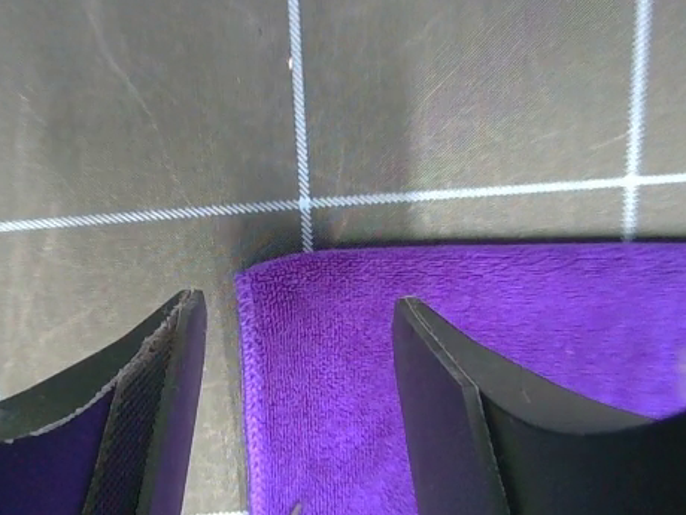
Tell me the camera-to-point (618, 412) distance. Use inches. 3 in
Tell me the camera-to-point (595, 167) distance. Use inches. 7 in
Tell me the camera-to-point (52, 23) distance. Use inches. 6 in
